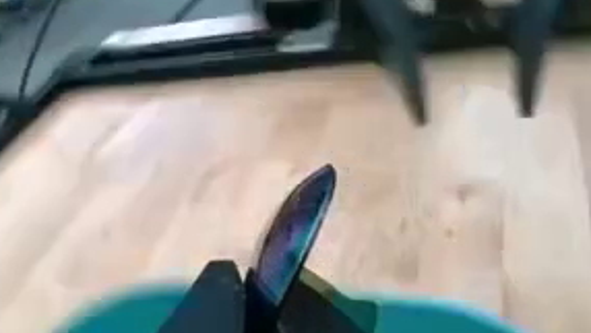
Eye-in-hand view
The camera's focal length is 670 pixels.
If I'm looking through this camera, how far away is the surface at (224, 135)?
63.6 cm
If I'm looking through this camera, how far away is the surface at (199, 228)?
51.6 cm
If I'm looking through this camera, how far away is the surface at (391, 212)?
49.6 cm
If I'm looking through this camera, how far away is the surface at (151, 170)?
60.4 cm
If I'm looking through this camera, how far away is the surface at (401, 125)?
60.1 cm
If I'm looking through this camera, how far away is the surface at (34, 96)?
76.1 cm
